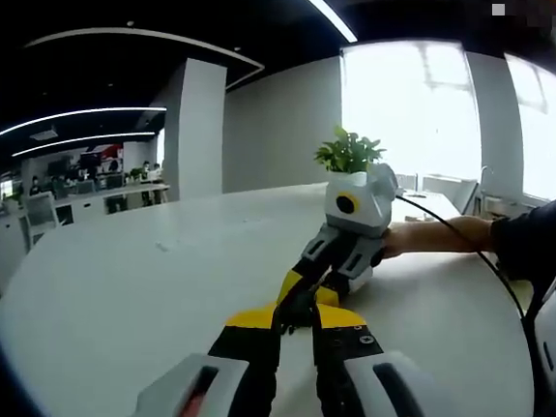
<question>Looking at this photo, what's the depth of the spot at (151, 141)? Report lengths in centimeters. Roughly is fine.</question>
<answer>Maybe 437 cm.</answer>
<question>What is the true 3D distance from the potted plant at (346, 152) to the spot at (151, 141)? Report lengths in centimeters. Roughly is fine.</question>
<answer>Around 521 cm, point to point.</answer>
<question>Pick the nearer of the potted plant at (346, 152) and the spot at (211, 174).</question>
<answer>The potted plant at (346, 152) is closer to the camera.</answer>
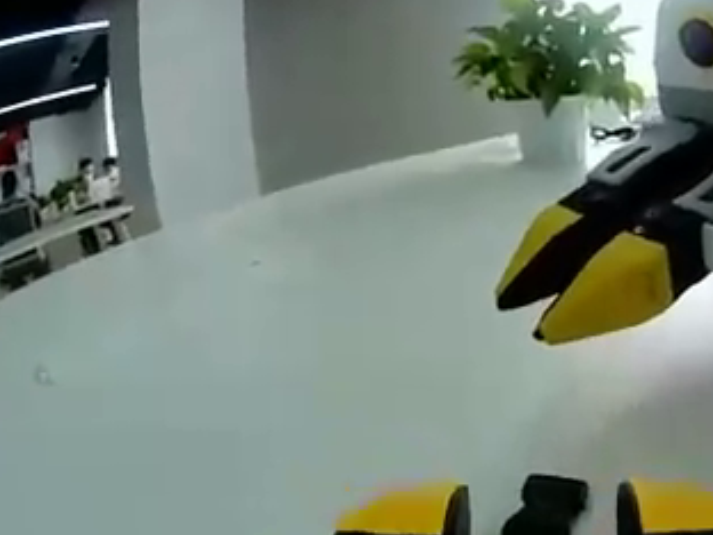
<question>Looking at this photo, what's the depth of the potted plant at (554, 76)? Report lengths in centimeters. Roughly is fine.</question>
<answer>Maybe 80 cm.</answer>
<question>What is the true 3D distance from the potted plant at (554, 76) to the white table at (186, 421)? Report lengths in centimeters. Roughly is fine.</question>
<answer>Around 85 cm, point to point.</answer>
<question>Pick the nearer of the white table at (186, 421) and the spot at (327, 161).</question>
<answer>The white table at (186, 421) is closer to the camera.</answer>
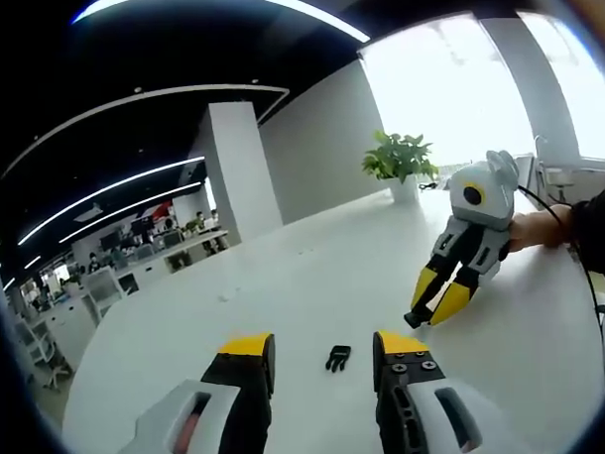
<question>Looking at this photo, what's the depth of the spot at (236, 90)? Report lengths in centimeters. Roughly is fine.</question>
<answer>Maybe 271 cm.</answer>
<question>What is the true 3D distance from the spot at (321, 243) to the potted plant at (398, 159)? Report lengths in centimeters. Roughly is fine.</question>
<answer>Around 61 cm, point to point.</answer>
<question>Pick the nearer of the spot at (321, 243) and the potted plant at (398, 159).</question>
<answer>The spot at (321, 243) is closer to the camera.</answer>
